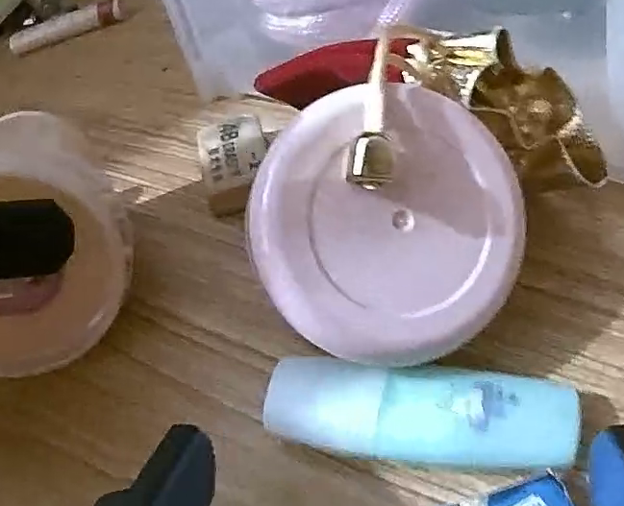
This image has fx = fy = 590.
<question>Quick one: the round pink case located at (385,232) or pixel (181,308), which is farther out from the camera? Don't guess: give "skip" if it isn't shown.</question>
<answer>pixel (181,308)</answer>
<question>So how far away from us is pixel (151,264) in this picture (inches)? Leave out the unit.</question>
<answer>7</answer>
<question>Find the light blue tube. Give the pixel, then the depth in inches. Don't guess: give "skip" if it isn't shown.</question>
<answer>(423,415), 5 in</answer>
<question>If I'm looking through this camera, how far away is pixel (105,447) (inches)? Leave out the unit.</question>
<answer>6</answer>
